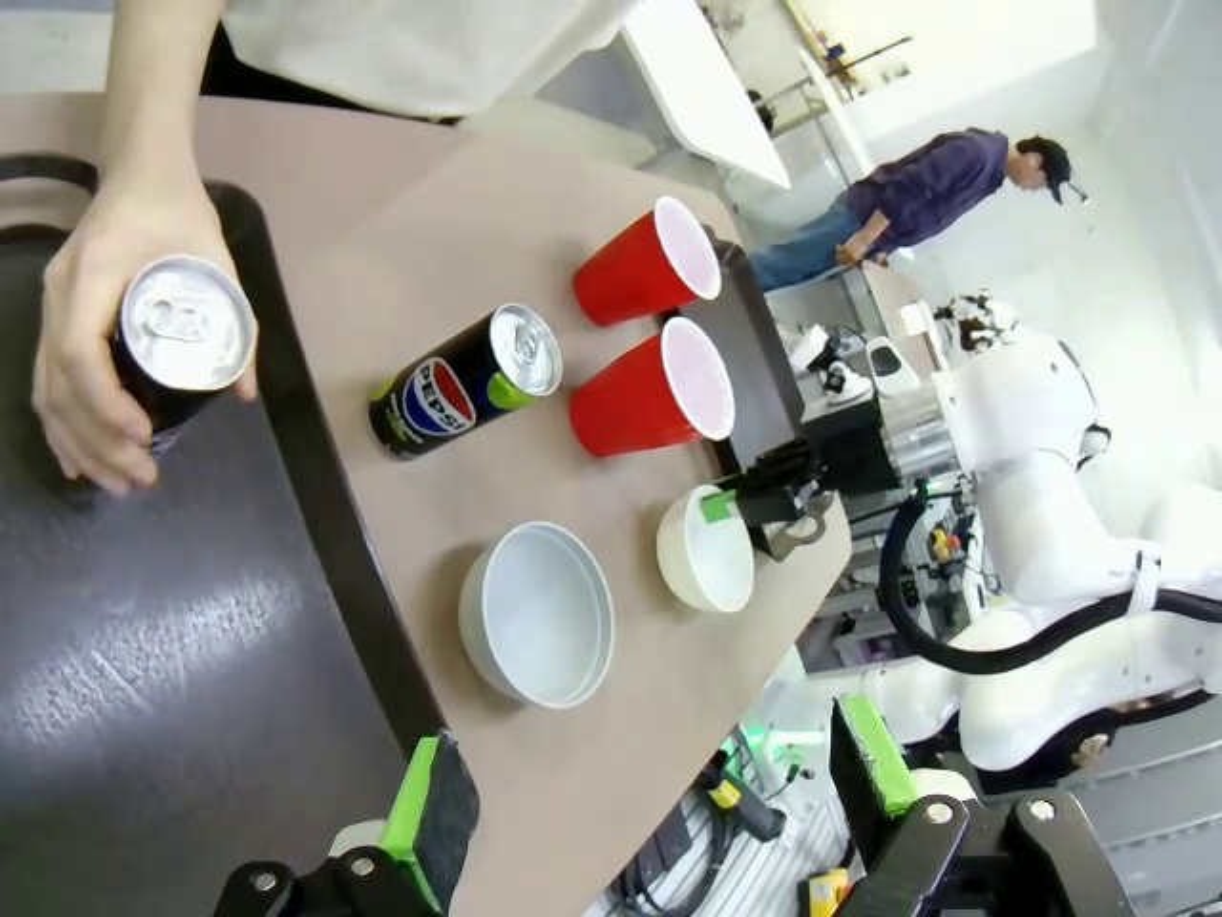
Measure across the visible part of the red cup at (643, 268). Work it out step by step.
True span: about 8.0 cm
Edges: (617, 238), (675, 306)
Span in pixels = sqrt((675 - 617)^2 + (306 - 238)^2) = 89 px
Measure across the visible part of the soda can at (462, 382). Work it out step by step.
True span: about 4.7 cm
Edges: (440, 347), (488, 422)
Span in pixels = sqrt((488 - 440)^2 + (422 - 347)^2) = 89 px
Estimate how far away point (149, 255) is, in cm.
21.7
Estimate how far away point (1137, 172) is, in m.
3.135
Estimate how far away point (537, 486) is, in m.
0.523
